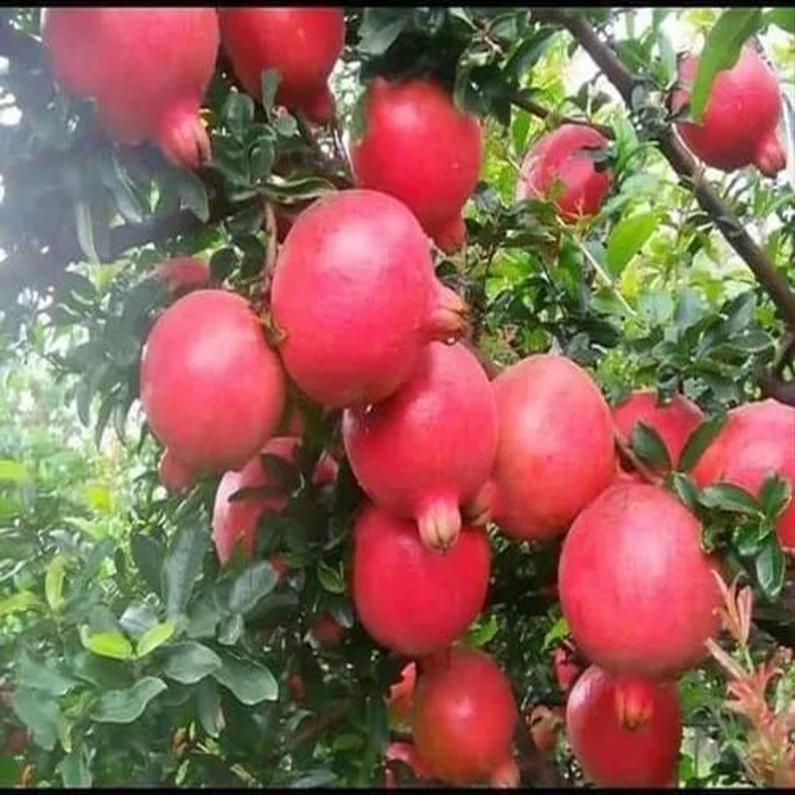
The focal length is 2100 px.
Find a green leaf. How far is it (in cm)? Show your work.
Pixel: (721, 51)
Edges: (690, 116), (746, 8)
Span in pixels = √((746 − 690)² + (116 − 8)²) = 122 px
True span ≈ 5.1 cm
Depth = focal length × true span ÷ span in pixels = 2100 × 5.1 ÷ 122 = 87.8 cm
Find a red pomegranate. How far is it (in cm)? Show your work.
Pixel: (358, 298)
Edges: (353, 404), (363, 191)
Span in pixels = √((363 − 353)² + (404 − 191)²) = 213 px
True span ≈ 9.6 cm
Depth = focal length × true span ÷ span in pixels = 2100 × 9.6 ÷ 213 = 94.6 cm
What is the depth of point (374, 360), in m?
0.938
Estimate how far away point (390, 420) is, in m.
0.974
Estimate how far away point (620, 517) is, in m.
0.989
